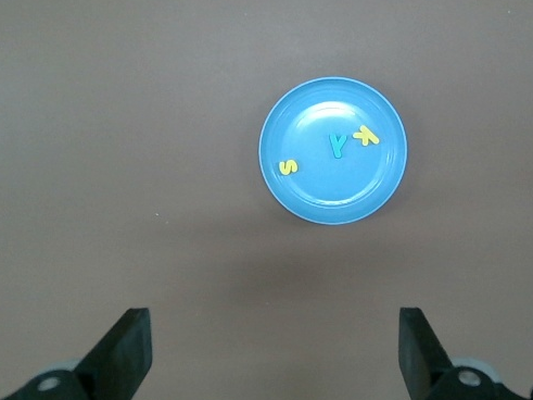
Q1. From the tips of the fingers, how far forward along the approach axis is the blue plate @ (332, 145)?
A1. 16.4 in

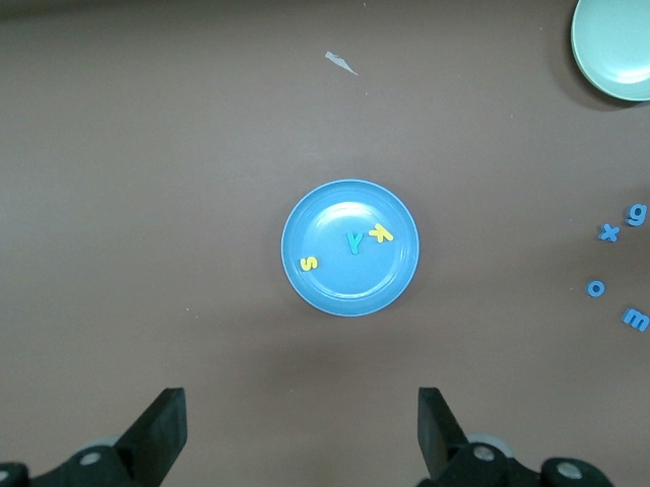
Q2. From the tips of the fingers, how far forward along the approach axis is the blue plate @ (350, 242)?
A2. 16.5 in

